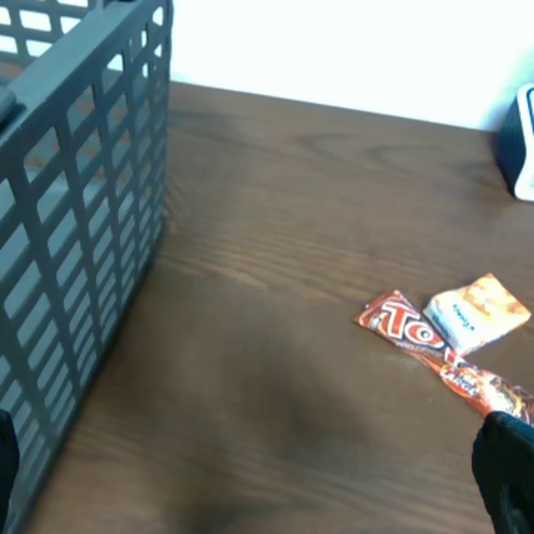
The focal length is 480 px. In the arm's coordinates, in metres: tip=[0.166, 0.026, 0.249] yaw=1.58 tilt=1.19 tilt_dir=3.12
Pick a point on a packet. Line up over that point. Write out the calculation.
Packet: pixel (389, 318)
Where the gripper would land: below the picture
Offset right in the picture ≈ 0.142 m
Offset up in the picture ≈ 0.206 m
Picture right, in the arm's axes = (cos(yaw), sin(yaw)) = (cos(1.58), sin(1.58)) = (-0.009, 1.000)
Picture up, in the arm's axes = (-sin(yaw), cos(yaw)) = (-1.000, -0.009)
Move = offset right × picture right + offset up × picture up = 0.142 × (-0.009, 1.000) + 0.206 × (-1.000, -0.009) = (-0.207, 0.140) m
Goal = tip + move = (0.166, 0.026) + (-0.207, 0.140) = (-0.041, 0.166) m
Length of the move = √((-0.207)² + 0.140²) = 0.250 m
Lined up to begin with (within 0.02 m)? 0.250 ≥ 0.02, so no
